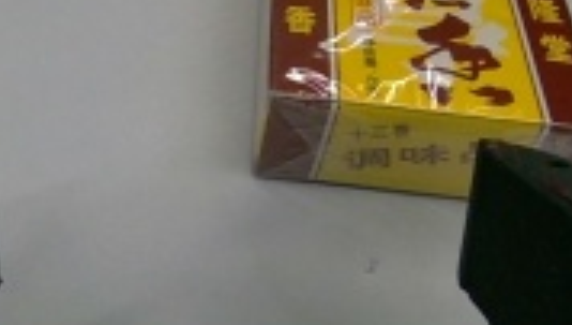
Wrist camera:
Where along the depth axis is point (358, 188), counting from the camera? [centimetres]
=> 14.3
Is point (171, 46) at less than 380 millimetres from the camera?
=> Yes.
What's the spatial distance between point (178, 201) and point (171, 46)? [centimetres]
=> 4.2
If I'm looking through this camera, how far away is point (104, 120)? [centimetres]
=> 14.1
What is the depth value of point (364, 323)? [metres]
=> 0.126
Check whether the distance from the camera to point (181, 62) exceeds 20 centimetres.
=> No.
